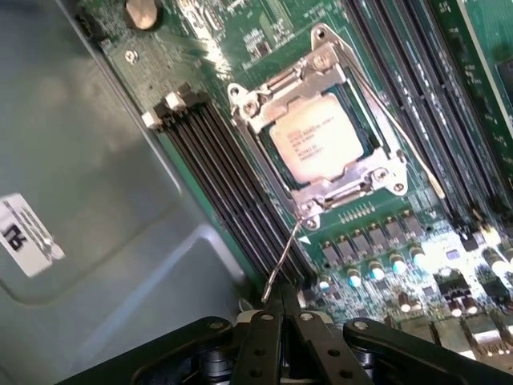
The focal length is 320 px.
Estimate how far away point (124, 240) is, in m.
0.156
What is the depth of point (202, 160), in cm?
20.2
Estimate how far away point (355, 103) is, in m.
0.169
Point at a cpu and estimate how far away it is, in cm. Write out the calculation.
Position in the image: (315, 145)
Edge pixels: (296, 106), (336, 175)
Size in the image = sqrt((336 - 296)^2 + (175 - 106)^2) = 80 px
Physical size ≈ 4.5 cm
Distance from the camera = focal length * physical size / size in the image = 320 * 4.5 / 80 = 18.0 cm
